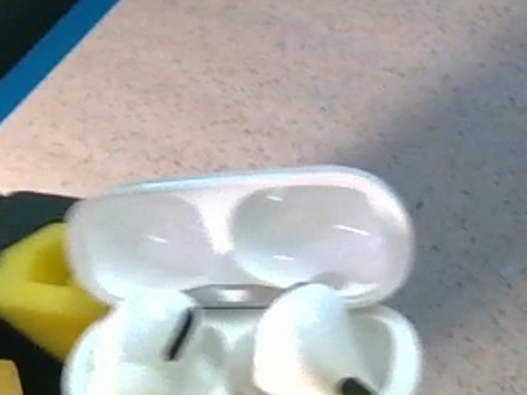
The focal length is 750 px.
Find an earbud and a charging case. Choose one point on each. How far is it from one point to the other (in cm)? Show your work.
Earbud: at (306, 348), depth ≈ 10.7 cm
Charging case: at (281, 228), depth ≈ 12.3 cm
Difference across the image ≈ 1.5 cm
Depth difference = 12.3 − 10.7 = 1.6 cm
Straight-line distance = √(difference across the image² + depth difference²) = √(1.5² + 1.6²) = 2.2 cm
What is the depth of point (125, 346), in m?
0.117
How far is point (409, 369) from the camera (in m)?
0.112
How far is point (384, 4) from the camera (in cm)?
54.3
